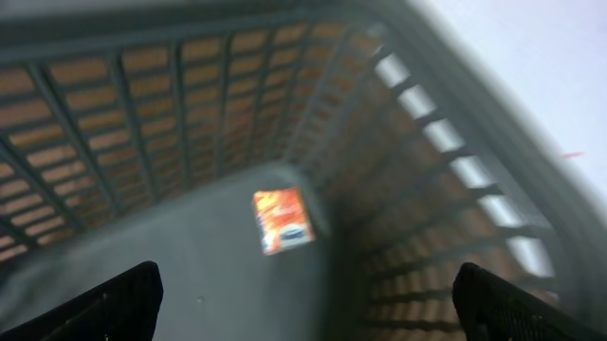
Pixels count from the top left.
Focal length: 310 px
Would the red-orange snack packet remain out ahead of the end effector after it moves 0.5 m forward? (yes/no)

no

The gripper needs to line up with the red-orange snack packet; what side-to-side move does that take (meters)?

left: 0.027 m

